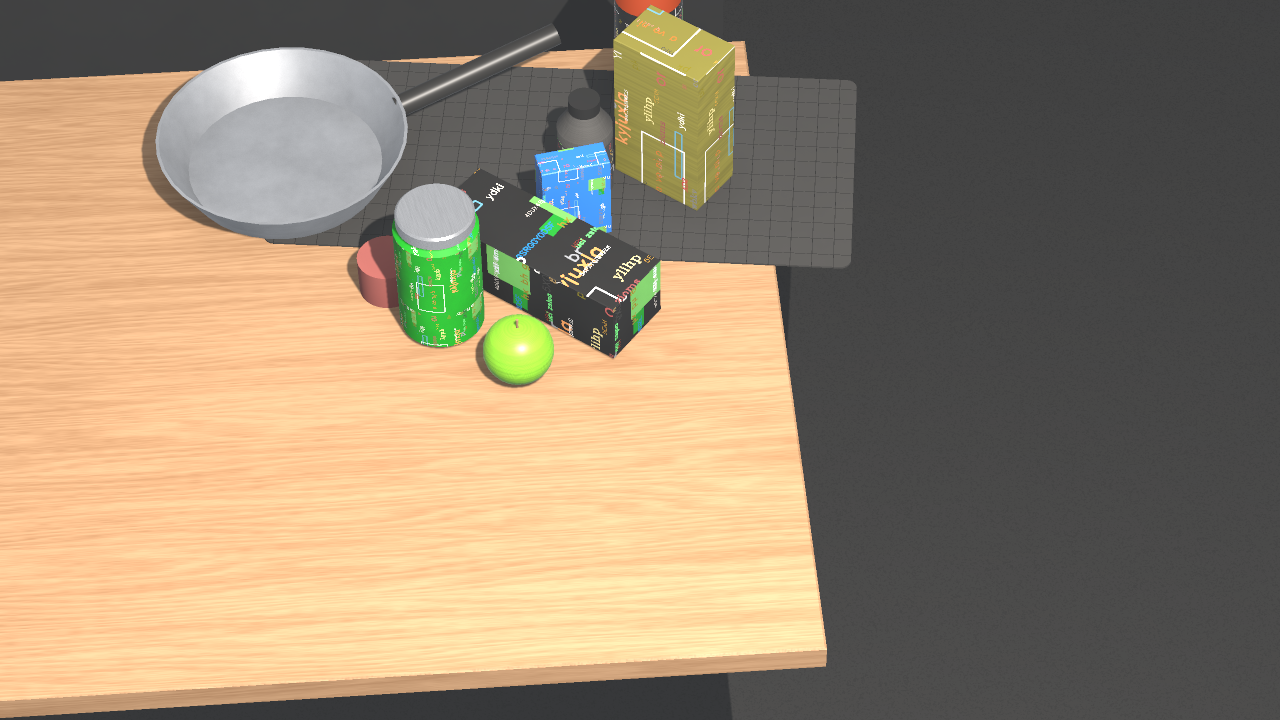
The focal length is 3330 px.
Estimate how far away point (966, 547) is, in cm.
392.4
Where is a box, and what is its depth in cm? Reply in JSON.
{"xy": [562, 266], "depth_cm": 302.5}
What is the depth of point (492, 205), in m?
3.077
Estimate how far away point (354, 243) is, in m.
3.139
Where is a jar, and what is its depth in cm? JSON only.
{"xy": [438, 265], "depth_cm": 296.5}
